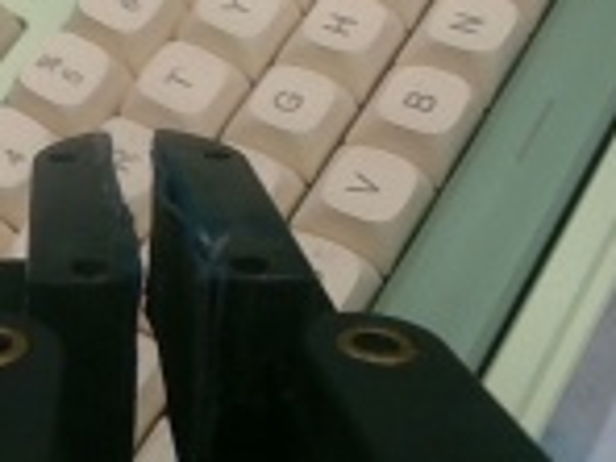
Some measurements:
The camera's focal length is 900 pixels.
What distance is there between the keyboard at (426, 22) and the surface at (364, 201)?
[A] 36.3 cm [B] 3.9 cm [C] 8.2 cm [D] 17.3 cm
B
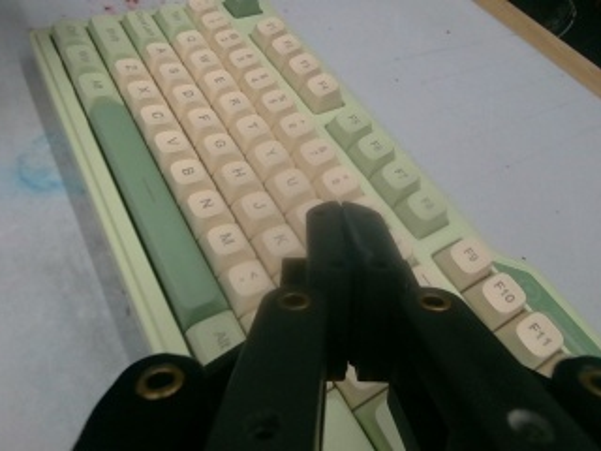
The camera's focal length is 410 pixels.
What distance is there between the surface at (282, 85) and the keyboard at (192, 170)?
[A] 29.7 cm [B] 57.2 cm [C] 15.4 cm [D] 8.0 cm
D
